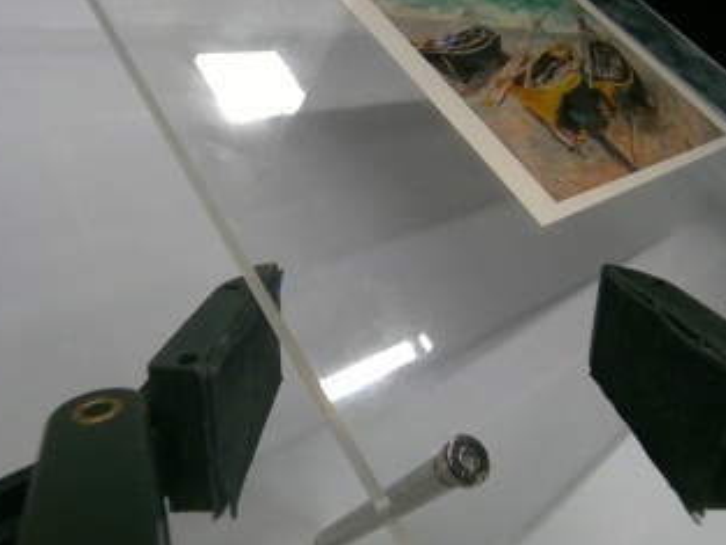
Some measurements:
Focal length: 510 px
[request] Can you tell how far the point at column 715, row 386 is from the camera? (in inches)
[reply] Close to 2.6 in.
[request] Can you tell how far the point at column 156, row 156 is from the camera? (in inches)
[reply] Close to 7.4 in.
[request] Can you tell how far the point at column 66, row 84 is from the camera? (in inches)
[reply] Close to 7.7 in.
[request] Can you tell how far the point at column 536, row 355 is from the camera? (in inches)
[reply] Close to 7.1 in.
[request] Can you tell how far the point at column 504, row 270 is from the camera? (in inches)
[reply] Close to 7.9 in.
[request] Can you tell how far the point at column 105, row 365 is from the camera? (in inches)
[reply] Close to 5.4 in.
